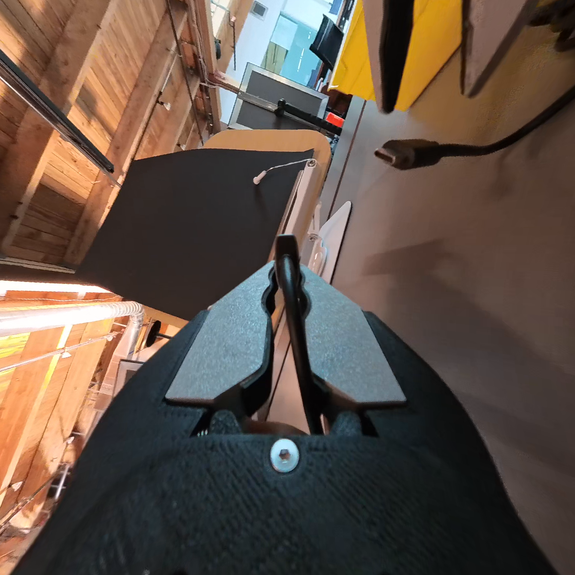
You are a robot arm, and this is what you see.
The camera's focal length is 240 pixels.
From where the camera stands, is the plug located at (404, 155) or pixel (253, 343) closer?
pixel (253, 343)
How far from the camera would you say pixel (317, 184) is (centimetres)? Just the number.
33.8
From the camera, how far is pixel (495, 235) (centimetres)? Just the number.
13.6
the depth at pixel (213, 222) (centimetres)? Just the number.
37.5
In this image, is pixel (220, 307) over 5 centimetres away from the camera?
Yes
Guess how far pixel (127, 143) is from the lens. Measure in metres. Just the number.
3.755
